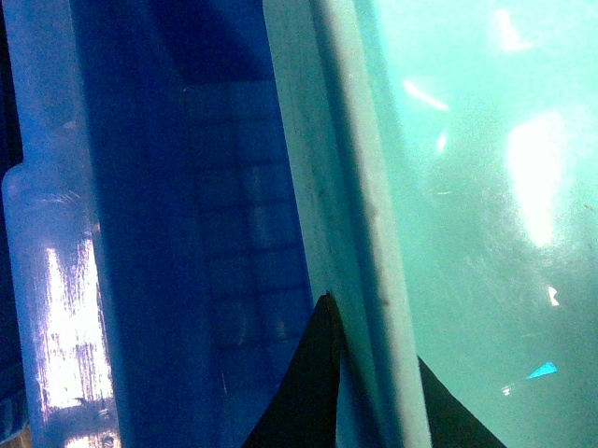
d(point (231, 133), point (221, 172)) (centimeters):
3
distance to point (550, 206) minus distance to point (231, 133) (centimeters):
-11
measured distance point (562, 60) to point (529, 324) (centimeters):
11
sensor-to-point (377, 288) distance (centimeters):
6
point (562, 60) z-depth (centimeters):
16
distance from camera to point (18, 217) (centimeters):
9
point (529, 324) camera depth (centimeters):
15
